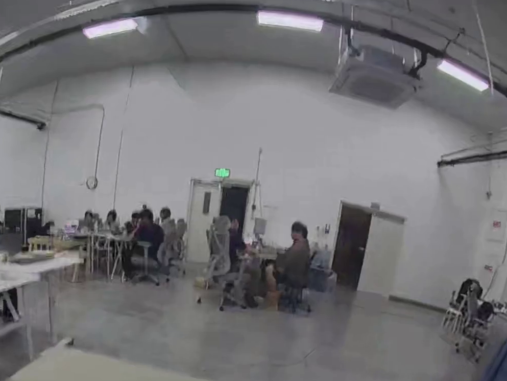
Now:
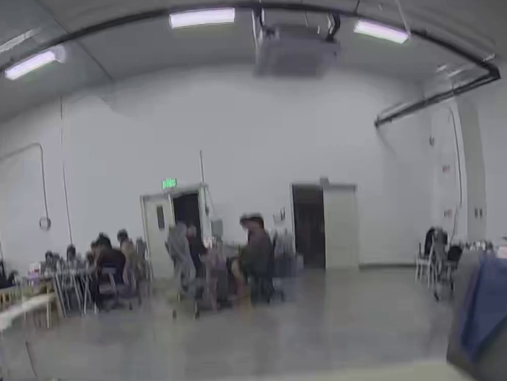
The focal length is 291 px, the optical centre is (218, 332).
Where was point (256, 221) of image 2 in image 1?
[301, 230]
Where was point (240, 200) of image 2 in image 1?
[288, 206]
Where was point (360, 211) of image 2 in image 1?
[403, 245]
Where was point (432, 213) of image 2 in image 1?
[472, 264]
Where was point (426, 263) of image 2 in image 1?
[456, 312]
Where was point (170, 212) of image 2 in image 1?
[217, 200]
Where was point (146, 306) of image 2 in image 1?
[173, 286]
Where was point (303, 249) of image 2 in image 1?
[338, 267]
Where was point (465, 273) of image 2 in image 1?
[492, 341]
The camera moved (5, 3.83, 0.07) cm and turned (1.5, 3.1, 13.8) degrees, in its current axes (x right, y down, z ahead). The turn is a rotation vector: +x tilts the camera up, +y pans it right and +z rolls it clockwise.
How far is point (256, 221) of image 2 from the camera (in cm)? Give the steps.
In image 1: (301, 230)
Lens distortion: too large to triangulate
Depth by eye ≈ 411.5 cm
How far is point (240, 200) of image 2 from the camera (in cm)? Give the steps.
In image 1: (288, 206)
Lens distortion: too large to triangulate
Depth by eye ≈ 627.2 cm
